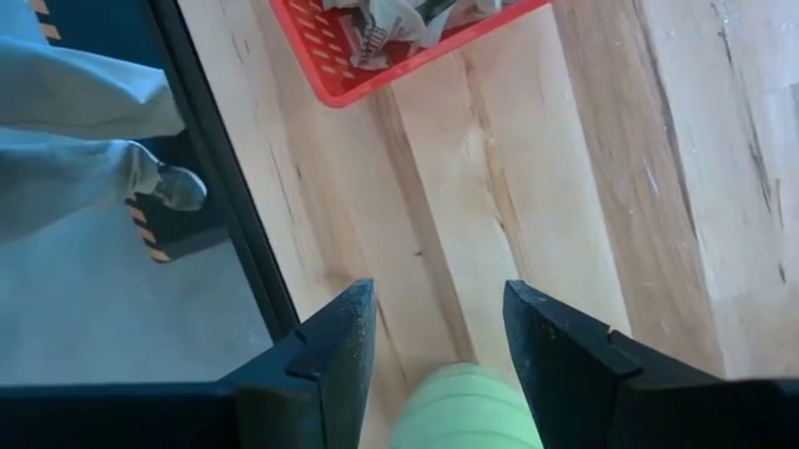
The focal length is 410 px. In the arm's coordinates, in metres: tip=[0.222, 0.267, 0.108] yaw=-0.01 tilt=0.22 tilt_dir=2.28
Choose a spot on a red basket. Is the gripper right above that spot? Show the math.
Red basket: at (328, 75)
Spot straight below the gripper: (457, 219)
Gap right in the picture: about -0.054 m
Gap up in the picture: about 0.068 m
Picture right, in the arm's axes = (cos(yaw), sin(yaw)) = (cos(-0.01), sin(-0.01)) = (1.000, -0.010)
Picture up, in the arm's axes = (-sin(yaw), cos(yaw)) = (0.010, 1.000)
Move = gap right * picture right + gap up * picture up = -0.054 * (1.000, -0.010) + 0.068 * (0.010, 1.000) = (-0.053, 0.069) m
Target = tip + move = (0.222, 0.267) + (-0.053, 0.069) = (0.169, 0.336) m
Distance to move = sqrt((-0.053)^2 + 0.069^2) = 0.087 m
Lined up (within 0.02 m)? 0.087 >= 0.02, so no
